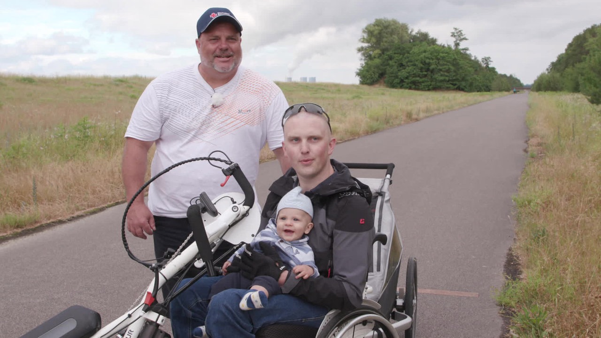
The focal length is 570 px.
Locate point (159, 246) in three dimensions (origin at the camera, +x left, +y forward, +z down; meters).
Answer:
(0.85, 3.42, 0.47)

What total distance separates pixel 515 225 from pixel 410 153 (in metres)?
6.44

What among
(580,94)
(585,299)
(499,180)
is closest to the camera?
(585,299)

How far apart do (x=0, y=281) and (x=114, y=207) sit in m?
2.72

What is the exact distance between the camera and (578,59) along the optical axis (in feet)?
261

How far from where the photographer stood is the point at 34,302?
4.73 m

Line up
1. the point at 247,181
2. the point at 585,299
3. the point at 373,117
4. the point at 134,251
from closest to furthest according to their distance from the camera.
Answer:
the point at 247,181 → the point at 585,299 → the point at 134,251 → the point at 373,117

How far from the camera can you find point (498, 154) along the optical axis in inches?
510

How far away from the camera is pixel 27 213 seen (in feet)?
23.1

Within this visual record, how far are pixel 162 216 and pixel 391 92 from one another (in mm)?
71322

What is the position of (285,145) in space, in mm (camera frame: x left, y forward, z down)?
(72, 2672, -112)

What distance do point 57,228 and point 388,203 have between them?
4.97m

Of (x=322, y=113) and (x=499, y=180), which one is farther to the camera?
(x=499, y=180)

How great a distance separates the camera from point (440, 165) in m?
11.5

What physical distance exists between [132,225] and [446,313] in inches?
105

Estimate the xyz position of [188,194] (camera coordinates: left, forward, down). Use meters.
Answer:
(0.63, 3.18, 0.14)

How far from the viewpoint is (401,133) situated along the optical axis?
1803 cm

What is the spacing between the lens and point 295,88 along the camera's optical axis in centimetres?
6581

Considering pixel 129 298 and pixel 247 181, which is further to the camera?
pixel 129 298

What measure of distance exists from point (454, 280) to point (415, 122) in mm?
18579

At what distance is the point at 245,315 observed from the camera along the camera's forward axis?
2.25m

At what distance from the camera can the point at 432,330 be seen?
4.20 metres

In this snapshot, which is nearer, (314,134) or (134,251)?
(314,134)
